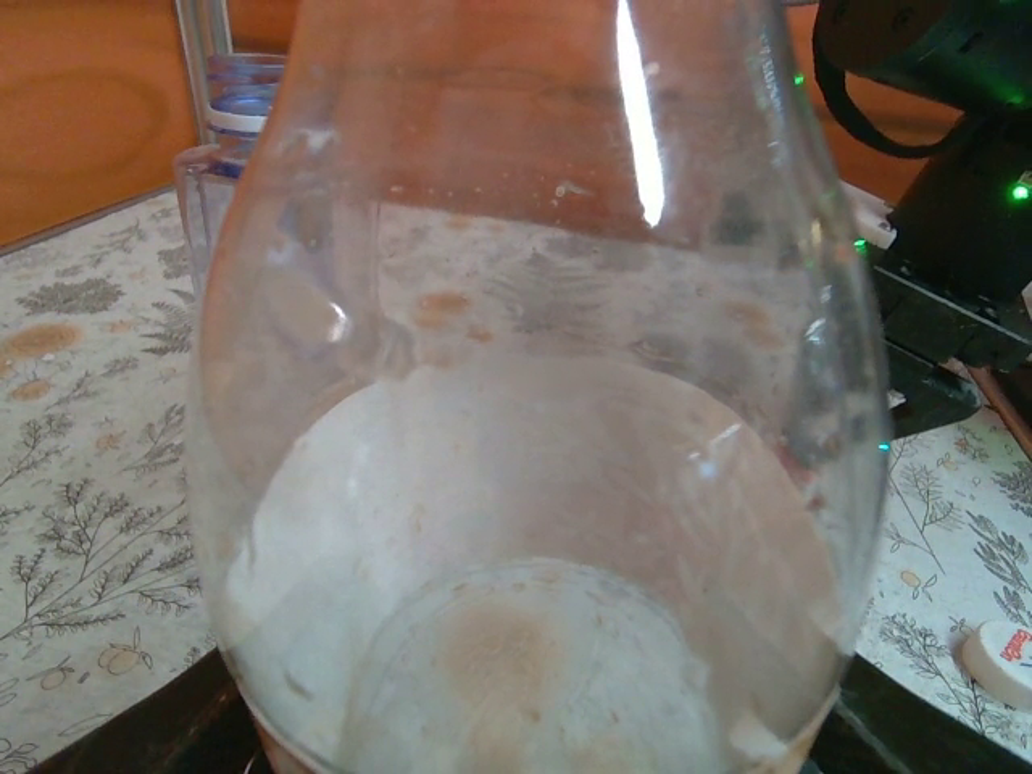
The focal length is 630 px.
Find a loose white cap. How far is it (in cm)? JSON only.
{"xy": [998, 661], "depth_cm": 23.0}
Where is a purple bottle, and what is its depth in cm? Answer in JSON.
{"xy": [226, 131], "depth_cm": 17.7}
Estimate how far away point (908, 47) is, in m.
0.172
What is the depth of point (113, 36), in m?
0.578
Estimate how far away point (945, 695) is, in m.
0.230
